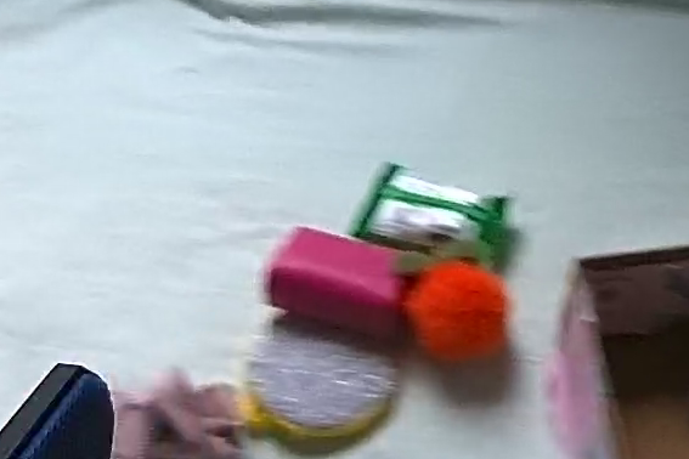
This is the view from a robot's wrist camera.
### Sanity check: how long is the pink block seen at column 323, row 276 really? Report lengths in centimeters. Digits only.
10.0

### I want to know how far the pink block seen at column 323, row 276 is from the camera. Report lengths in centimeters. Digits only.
53.6

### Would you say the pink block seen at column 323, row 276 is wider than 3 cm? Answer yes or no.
Yes.

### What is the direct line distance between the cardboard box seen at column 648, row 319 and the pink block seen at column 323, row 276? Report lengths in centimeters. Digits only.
23.8

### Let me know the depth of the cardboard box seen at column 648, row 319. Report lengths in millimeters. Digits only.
518

